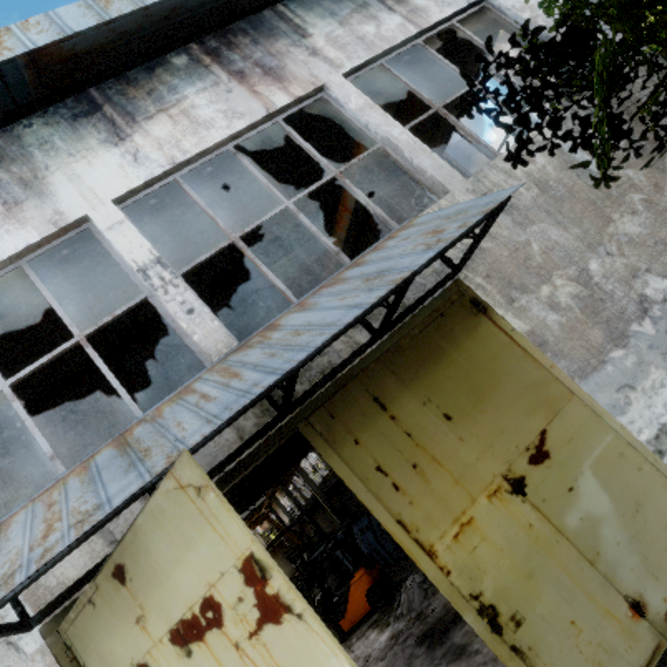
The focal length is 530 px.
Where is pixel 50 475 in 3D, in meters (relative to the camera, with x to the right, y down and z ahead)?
(-9.07, 4.50, 16.57)

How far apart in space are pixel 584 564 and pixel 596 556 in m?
0.16

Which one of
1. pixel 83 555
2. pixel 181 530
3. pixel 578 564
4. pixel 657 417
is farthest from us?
pixel 657 417

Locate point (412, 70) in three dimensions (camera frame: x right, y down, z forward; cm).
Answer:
(193, -658, 1318)

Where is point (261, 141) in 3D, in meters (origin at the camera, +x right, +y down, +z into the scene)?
(-1.61, -4.24, 11.48)

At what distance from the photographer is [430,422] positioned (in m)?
5.94

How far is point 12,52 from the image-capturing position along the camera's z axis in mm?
6440

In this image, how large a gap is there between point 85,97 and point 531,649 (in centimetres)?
853

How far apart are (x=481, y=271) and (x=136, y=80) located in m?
5.64

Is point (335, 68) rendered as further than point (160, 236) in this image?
No

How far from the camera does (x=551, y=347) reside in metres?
6.63

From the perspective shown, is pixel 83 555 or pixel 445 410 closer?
pixel 83 555

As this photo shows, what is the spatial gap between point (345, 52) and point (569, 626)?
8.21 m

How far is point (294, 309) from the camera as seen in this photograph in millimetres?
6020

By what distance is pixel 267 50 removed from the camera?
819 centimetres

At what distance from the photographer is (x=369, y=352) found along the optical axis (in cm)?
619

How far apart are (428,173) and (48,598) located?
265 inches

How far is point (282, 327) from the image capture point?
18.2 feet

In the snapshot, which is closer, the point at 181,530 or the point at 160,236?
the point at 181,530

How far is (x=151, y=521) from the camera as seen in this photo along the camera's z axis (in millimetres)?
3497

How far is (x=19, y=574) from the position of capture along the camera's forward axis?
3.44m

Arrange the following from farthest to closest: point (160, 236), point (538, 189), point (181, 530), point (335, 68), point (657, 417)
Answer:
1. point (160, 236)
2. point (335, 68)
3. point (538, 189)
4. point (657, 417)
5. point (181, 530)

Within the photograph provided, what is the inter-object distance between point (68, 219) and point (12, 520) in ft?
11.7
